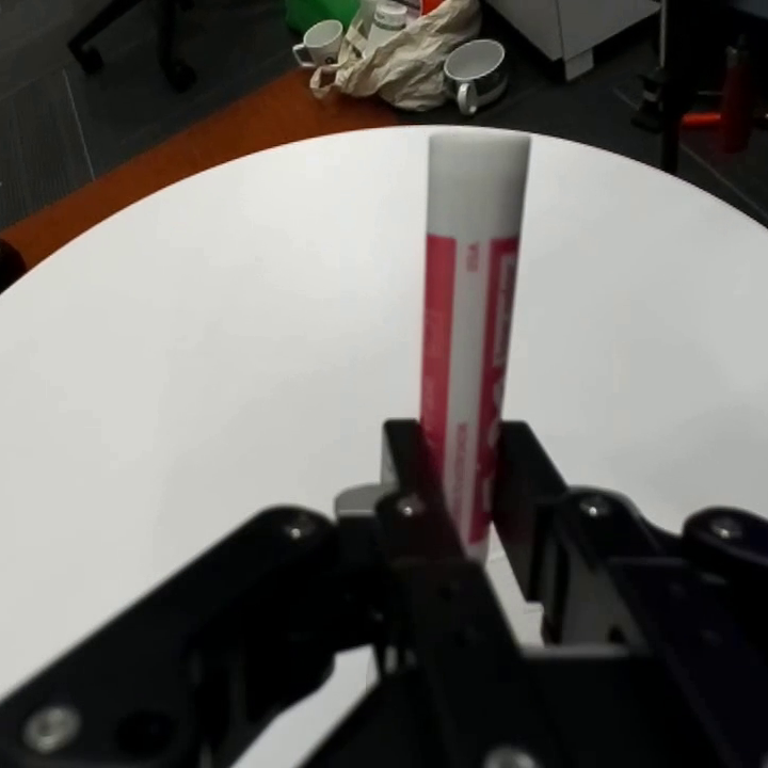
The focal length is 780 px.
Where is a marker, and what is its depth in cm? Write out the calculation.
Pixel: (473, 310)
Opposite edges: (424, 337), (507, 346)
Apparent span = √((507 - 424)² + (346 - 337)²) = 83 px
Actual span ≈ 1.6 cm
Distance = focal length · actual span / apparent span = 780 · 1.6 / 83 = 15.0 cm
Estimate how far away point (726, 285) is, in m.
0.368
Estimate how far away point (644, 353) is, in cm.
36.6
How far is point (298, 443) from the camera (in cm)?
40.8
